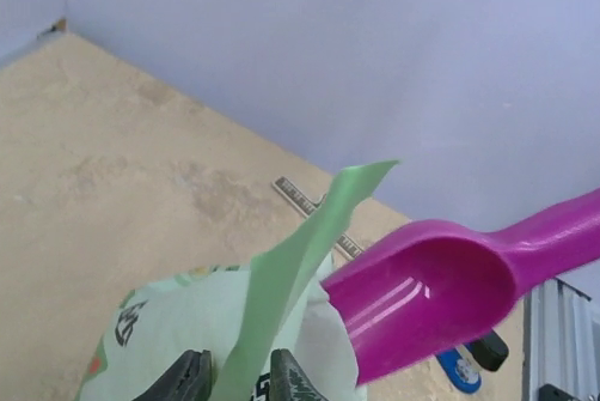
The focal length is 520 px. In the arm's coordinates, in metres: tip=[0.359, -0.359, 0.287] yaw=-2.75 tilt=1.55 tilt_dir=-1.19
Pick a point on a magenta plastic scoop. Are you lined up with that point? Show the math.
Magenta plastic scoop: pixel (433, 285)
Spot straight below the gripper: (240, 362)
Offset right in the picture ≈ 0.089 m
Offset up in the picture ≈ 0.064 m
Picture right, in the arm's axes = (cos(yaw), sin(yaw)) = (cos(-2.75), sin(-2.75)) = (-0.924, -0.382)
Picture up, in the arm's axes = (-sin(yaw), cos(yaw)) = (0.382, -0.924)
Move = offset right × picture right + offset up × picture up = 0.089 × (-0.924, -0.382) + 0.064 × (0.382, -0.924) = (-0.058, -0.093) m
Goal = tip + move = (0.359, -0.359) + (-0.058, -0.093) = (0.301, -0.452) m
Length of the move = √((-0.058)² + (-0.093)²) = 0.110 m
Lined up (within 0.02 m)? 0.110 ≥ 0.02, so no
